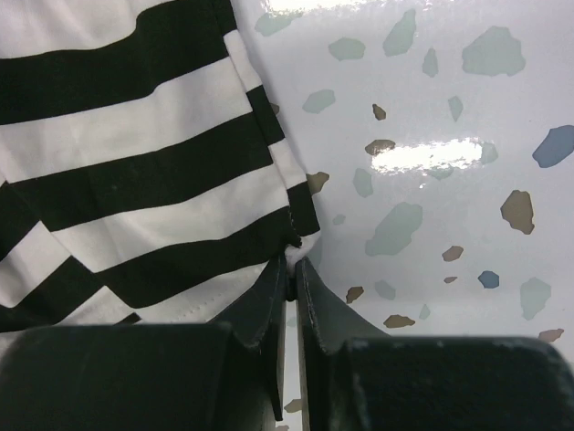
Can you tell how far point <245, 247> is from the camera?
roughly 14.4 centimeters

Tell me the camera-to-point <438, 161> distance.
roughly 12.8 centimeters

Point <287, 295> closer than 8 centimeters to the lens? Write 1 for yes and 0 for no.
0

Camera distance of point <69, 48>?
roughly 12.1 centimeters

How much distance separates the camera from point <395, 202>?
roughly 13.6 centimeters

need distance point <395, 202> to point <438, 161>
roughly 2.1 centimeters

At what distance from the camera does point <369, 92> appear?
roughly 12.1 centimeters

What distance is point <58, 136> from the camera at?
roughly 13.3 centimeters

